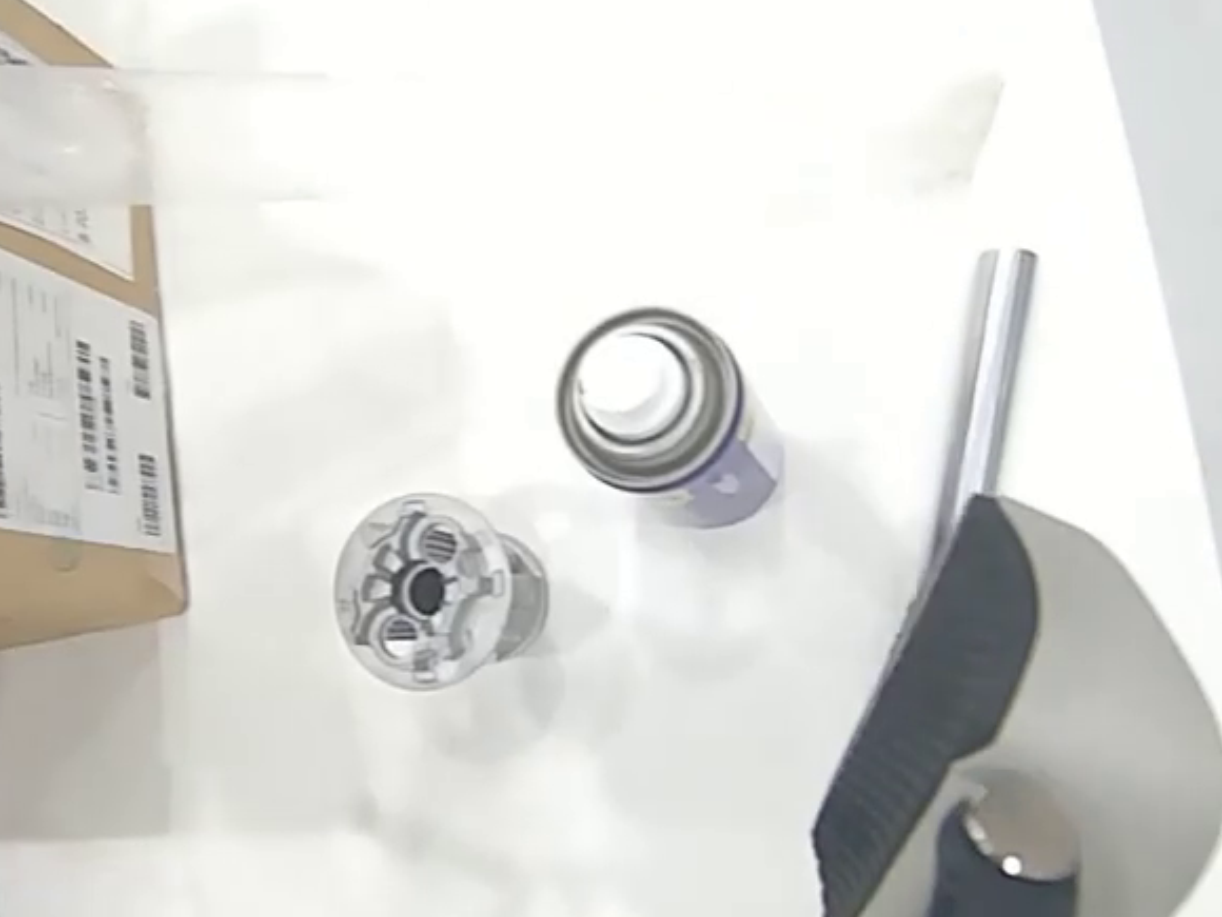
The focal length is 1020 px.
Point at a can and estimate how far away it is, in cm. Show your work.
Position in the image: (658, 414)
Edges: (584, 469), (745, 381)
Size in the image = sqrt((745 - 584)**2 + (469 - 381)**2) = 183 px
Real size ~ 4.3 cm
Depth = focal length * real size / size in the image = 1020 * 4.3 / 183 = 24.0 cm
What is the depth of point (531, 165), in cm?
36.1
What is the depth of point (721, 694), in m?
0.315
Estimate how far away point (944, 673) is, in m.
0.090
